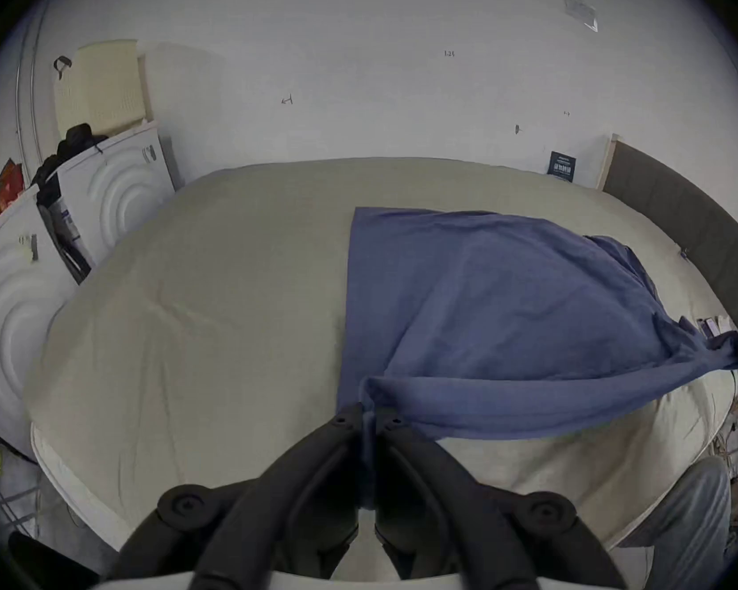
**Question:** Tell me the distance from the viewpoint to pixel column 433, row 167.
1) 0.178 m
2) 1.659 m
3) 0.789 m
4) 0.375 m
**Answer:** 3) 0.789 m

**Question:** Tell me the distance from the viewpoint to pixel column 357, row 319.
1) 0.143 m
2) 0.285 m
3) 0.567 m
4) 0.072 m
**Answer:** 2) 0.285 m

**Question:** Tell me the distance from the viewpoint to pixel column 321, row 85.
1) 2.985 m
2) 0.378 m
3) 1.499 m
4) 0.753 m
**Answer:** 4) 0.753 m

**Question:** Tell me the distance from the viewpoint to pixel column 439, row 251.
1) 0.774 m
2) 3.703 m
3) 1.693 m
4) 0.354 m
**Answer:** 4) 0.354 m

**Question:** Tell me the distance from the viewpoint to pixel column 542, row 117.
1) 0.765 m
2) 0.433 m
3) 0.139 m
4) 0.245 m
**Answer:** 1) 0.765 m

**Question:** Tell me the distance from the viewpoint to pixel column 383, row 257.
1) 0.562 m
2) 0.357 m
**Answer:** 2) 0.357 m

